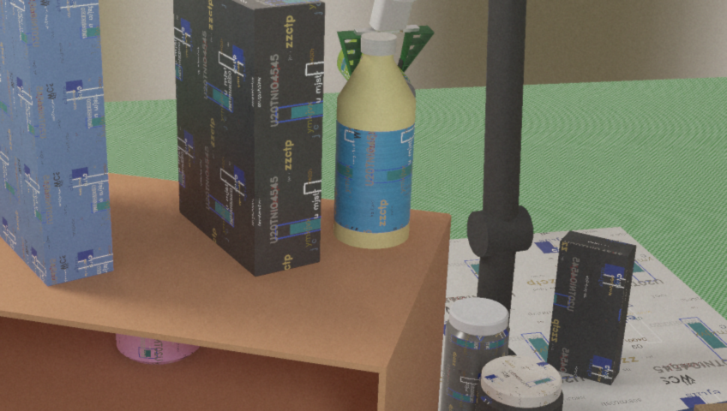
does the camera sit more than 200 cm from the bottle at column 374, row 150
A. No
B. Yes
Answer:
A
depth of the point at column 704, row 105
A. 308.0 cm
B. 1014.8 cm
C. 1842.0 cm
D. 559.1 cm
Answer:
D
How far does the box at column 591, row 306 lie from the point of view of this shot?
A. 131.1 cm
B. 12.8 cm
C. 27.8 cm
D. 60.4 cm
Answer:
A
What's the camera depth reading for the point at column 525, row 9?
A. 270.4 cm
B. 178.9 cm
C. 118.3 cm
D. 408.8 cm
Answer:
C
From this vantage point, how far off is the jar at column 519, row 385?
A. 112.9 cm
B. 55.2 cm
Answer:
A
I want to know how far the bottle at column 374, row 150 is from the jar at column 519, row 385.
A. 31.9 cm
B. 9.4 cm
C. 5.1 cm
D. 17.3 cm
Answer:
A
